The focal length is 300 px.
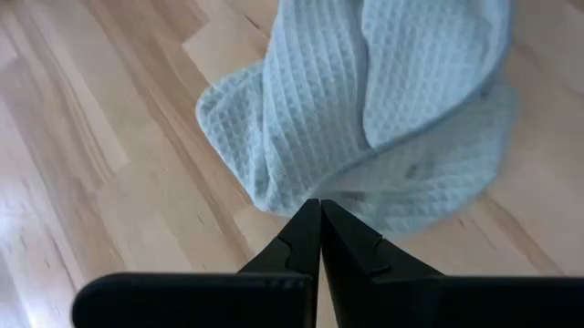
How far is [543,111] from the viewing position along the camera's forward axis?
17.7cm

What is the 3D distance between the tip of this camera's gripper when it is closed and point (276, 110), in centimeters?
9.0

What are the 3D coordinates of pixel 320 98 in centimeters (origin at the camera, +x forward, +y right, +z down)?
(17.7, 1.6, -4.1)

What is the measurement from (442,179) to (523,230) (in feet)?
0.175

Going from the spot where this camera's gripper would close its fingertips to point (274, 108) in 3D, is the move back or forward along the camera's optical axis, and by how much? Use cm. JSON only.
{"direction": "forward", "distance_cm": 7.1}

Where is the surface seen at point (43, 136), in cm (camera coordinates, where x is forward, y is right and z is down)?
(25.2, -21.7, -2.6)

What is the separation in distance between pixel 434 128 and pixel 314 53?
86mm

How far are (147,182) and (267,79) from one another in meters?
0.122

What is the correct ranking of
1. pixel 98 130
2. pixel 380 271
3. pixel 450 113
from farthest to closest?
pixel 98 130, pixel 450 113, pixel 380 271

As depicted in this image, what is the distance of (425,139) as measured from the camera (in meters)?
0.181

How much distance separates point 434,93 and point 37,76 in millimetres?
331

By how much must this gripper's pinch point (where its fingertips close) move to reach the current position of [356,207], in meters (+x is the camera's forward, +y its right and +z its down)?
(0.068, 0.027, 0.005)

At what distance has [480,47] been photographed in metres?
0.160

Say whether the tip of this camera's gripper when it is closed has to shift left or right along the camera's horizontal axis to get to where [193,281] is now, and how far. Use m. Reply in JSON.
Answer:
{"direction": "left", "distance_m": 0.022}

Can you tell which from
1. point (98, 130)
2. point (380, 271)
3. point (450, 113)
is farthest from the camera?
point (98, 130)

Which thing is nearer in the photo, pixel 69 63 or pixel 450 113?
pixel 450 113

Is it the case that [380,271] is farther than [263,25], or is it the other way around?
[263,25]

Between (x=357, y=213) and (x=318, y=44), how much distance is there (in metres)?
0.107

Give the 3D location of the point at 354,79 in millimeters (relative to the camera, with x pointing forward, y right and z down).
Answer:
(179, 36, -53)

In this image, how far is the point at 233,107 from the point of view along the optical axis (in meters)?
0.205

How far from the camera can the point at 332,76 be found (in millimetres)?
177

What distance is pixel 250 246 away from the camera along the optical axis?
19.9cm

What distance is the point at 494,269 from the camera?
0.169 metres

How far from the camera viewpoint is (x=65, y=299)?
8.58 inches

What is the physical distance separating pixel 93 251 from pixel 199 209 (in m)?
0.091

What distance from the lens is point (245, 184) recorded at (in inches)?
8.00
